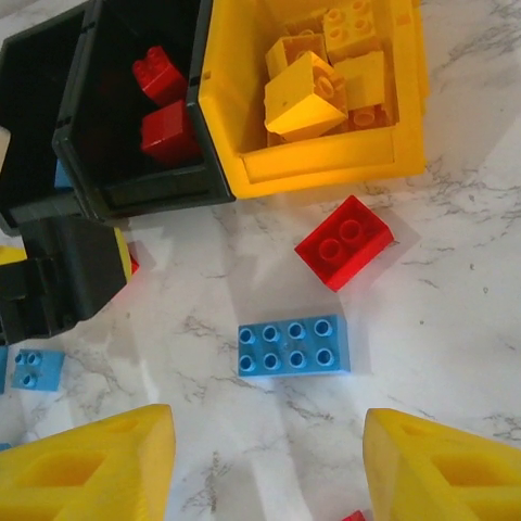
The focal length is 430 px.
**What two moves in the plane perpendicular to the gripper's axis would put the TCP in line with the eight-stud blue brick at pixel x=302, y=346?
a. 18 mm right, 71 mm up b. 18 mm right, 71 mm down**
b. 18 mm right, 71 mm down

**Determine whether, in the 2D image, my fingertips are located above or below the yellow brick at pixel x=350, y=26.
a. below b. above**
a. below

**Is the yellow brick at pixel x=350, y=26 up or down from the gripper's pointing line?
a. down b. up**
b. up

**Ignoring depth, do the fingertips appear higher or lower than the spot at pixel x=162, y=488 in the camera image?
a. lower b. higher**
b. higher

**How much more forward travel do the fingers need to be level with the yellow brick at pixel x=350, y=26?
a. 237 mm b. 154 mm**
a. 237 mm

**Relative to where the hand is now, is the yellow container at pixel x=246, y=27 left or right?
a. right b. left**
b. left

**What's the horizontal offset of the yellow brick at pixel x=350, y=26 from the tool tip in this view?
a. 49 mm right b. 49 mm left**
a. 49 mm right

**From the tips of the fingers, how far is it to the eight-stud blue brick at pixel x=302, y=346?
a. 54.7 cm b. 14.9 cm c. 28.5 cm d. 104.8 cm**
b. 14.9 cm

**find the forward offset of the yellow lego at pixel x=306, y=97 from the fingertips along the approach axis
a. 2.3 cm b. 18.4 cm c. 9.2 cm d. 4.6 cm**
b. 18.4 cm

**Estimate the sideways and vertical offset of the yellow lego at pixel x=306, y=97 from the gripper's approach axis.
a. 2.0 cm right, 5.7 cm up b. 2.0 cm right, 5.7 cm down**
a. 2.0 cm right, 5.7 cm up

